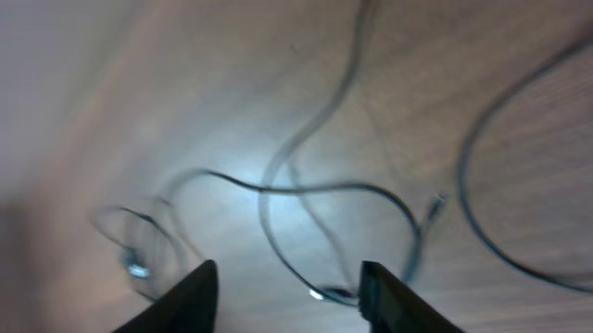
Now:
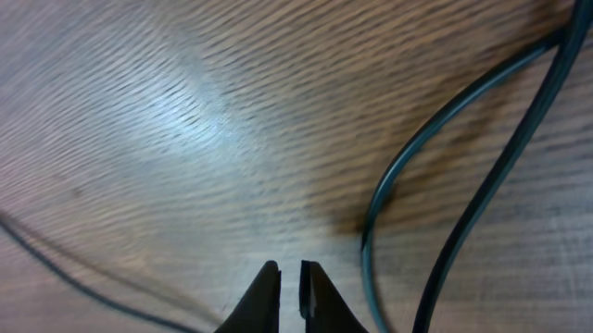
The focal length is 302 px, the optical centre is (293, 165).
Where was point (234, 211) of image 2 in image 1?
[381, 166]
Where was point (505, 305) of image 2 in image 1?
[510, 187]
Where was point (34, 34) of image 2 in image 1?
[294, 103]
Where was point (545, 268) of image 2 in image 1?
[521, 165]
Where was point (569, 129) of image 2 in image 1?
[512, 109]
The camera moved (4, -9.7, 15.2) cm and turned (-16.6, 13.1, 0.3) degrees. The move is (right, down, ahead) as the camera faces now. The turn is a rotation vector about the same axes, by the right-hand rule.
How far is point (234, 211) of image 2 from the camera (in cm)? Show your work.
Match in image 1: (381, 166)
Lens distortion: small
With the camera's turn undone = (381, 166) rotated by (16.6, -13.1, -0.3) degrees = (311, 77)
Disparity in y = 77 - 211 = -134 px
Pixels from centre = 77 - 165 = -88 px
Depth = (focal length * move down - pixels from centre * move ahead) / disparity = (302 * (-9.7) - (-88) * 15.2) / (-134) = (-2929.4 - (-1337.6)) / (-134) = -1591.8 / (-134) = 11.9 cm
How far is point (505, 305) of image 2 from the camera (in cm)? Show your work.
Match in image 1: (510, 187)
Lens distortion: small
With the camera's turn undone = (510, 187) rotated by (16.6, -13.1, -0.3) degrees = (421, 100)
Disparity in y = 100 - 305 = -205 px
Pixels from centre = 100 - 165 = -65 px
Depth = (focal length * move down - pixels from centre * move ahead) / disparity = (302 * (-9.7) - (-65) * 15.2) / (-205) = (-2929.4 - (-988)) / (-205) = -1941.4 / (-205) = 9.5 cm
